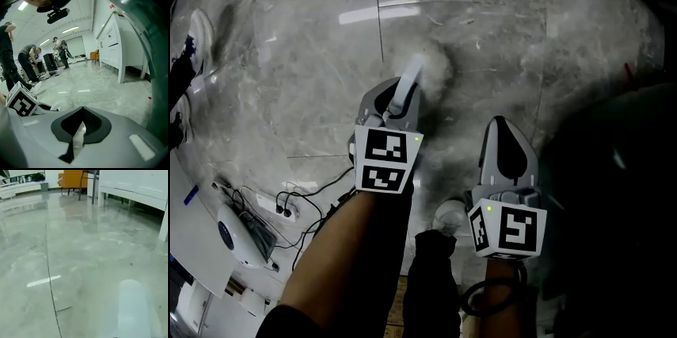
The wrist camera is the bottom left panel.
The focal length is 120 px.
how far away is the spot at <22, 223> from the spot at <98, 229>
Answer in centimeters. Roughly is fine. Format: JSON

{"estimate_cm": 58}

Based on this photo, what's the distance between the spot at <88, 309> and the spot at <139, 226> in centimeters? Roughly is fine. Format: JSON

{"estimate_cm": 67}

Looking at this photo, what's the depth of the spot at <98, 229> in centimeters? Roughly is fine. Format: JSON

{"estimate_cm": 69}

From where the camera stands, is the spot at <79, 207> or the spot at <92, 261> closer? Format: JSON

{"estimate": "spot at <92, 261>"}

